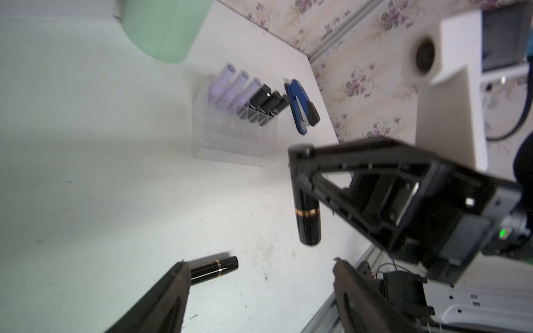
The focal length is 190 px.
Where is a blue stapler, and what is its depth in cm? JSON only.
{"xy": [306, 116], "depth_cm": 51.8}
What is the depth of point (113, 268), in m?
0.195
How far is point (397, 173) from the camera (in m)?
0.113
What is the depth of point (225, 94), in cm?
28.6
